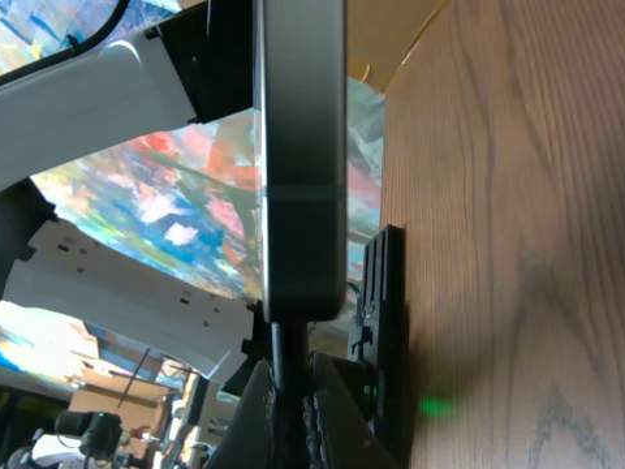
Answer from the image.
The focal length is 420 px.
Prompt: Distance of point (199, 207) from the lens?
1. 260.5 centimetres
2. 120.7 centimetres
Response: 2. 120.7 centimetres

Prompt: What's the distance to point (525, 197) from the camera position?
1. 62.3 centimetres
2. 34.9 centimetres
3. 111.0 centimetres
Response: 2. 34.9 centimetres

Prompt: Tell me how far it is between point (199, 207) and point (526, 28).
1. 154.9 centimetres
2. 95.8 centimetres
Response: 2. 95.8 centimetres

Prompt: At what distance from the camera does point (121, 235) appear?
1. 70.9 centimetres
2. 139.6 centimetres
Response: 2. 139.6 centimetres

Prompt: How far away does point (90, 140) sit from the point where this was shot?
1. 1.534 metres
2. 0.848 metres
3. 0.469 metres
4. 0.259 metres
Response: 4. 0.259 metres

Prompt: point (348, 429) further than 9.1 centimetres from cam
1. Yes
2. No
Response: 2. No

